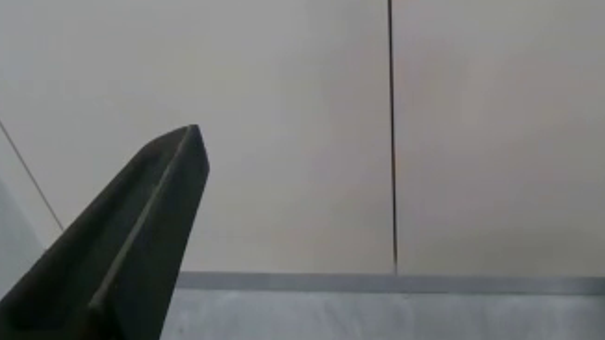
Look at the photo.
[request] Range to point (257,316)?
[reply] 33 inches.
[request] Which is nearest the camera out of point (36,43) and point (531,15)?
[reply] Point (531,15).
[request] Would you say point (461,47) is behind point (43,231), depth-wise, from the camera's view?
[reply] No.
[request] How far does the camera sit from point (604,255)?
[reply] 26 inches.
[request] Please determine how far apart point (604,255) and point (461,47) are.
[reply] 13 inches.
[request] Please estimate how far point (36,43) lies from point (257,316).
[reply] 17 inches.
